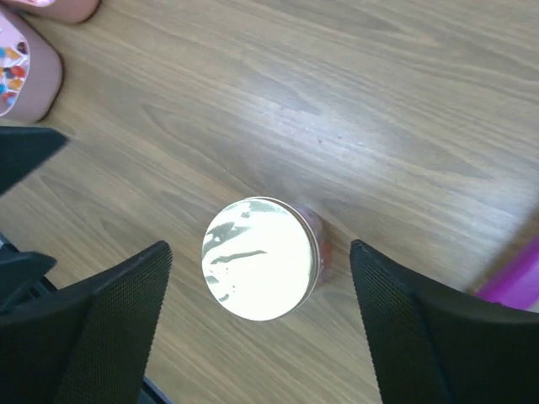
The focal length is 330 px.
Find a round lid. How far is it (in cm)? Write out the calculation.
Pixel: (257, 250)
Edges: (232, 205), (283, 314)
Apparent size = sqrt((283 - 232)**2 + (314 - 205)**2) = 120 px
Real size ~ 7.9 cm
Depth = focal length * real size / apparent size = 330 * 7.9 / 120 = 21.7 cm
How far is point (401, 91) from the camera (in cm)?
24.9
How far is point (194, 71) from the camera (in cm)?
32.4
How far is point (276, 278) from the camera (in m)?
0.21
